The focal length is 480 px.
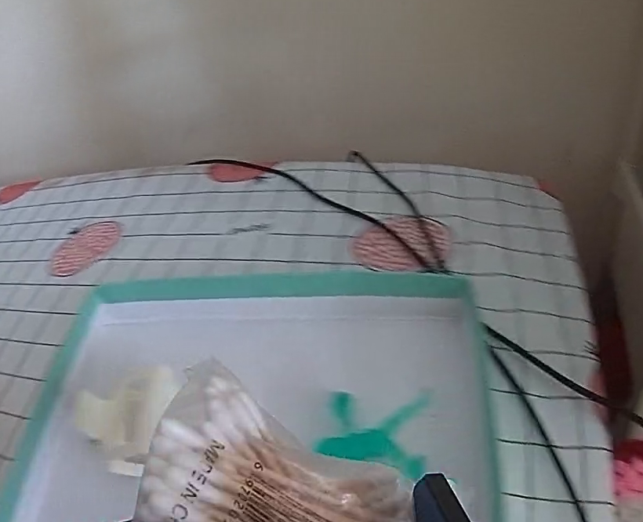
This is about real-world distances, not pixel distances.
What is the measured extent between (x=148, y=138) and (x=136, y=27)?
0.129 meters

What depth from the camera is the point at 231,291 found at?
0.937 ft

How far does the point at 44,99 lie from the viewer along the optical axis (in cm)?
46.3

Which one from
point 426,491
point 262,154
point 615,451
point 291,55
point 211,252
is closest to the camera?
point 426,491

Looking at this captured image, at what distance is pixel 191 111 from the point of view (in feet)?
1.541

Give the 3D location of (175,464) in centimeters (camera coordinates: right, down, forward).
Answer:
(-3.4, 4.7, 10.2)

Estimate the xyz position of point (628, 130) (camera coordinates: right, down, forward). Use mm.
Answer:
(293, -139, 386)

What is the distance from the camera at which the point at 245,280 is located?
0.922 ft

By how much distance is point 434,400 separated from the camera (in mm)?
231

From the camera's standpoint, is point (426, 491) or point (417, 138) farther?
point (417, 138)

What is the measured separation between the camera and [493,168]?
1.513 ft

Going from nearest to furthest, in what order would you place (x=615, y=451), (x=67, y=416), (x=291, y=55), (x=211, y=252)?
(x=615, y=451), (x=67, y=416), (x=211, y=252), (x=291, y=55)

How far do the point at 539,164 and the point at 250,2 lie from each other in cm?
31.2

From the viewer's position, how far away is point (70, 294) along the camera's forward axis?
345 millimetres

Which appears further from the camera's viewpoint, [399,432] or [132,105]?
[132,105]

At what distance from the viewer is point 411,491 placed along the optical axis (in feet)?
0.361

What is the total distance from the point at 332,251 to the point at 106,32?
330 mm

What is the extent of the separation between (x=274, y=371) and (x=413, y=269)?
0.116 m

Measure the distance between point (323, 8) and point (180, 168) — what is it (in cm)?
20.7

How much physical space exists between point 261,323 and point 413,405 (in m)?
0.101

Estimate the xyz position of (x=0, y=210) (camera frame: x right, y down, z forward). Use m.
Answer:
(-0.383, -0.079, 0.490)

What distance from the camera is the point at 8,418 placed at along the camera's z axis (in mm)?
260

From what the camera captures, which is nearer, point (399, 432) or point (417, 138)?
point (399, 432)
